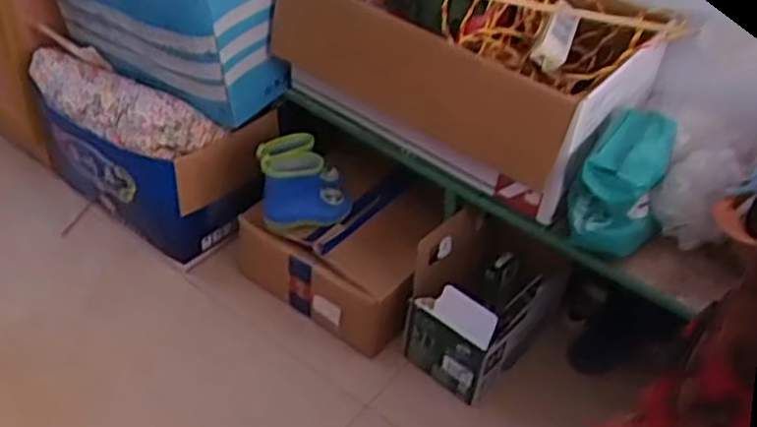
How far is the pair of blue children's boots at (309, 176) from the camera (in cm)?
144.3
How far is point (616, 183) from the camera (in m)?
1.14
